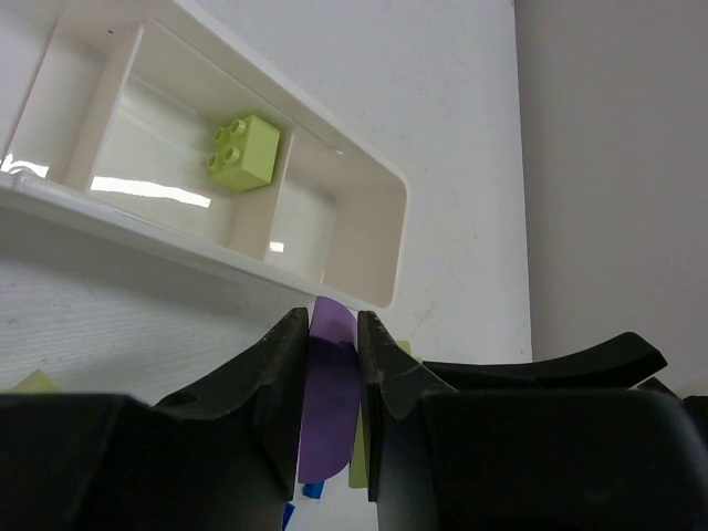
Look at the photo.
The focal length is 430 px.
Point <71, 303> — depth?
Close to 191mm.
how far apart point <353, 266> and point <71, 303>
Approximately 164mm.
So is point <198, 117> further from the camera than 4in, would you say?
yes
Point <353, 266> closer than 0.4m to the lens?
yes
